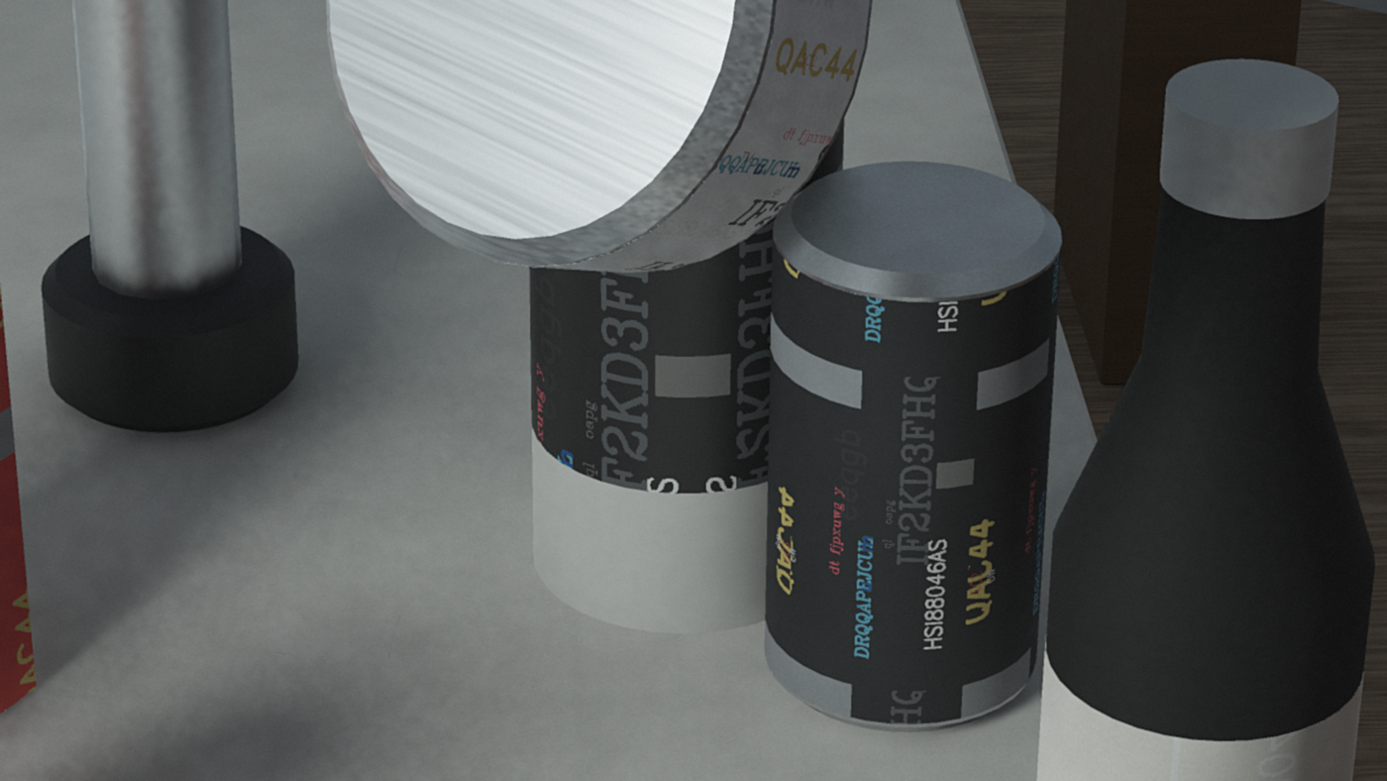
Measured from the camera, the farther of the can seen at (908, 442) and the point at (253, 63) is the point at (253, 63).
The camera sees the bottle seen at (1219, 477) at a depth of 68 centimetres.
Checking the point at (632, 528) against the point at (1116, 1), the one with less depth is the point at (632, 528).
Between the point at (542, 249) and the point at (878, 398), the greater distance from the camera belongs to the point at (878, 398).
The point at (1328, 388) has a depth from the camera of 284 centimetres.
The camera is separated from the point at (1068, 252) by 297 centimetres.
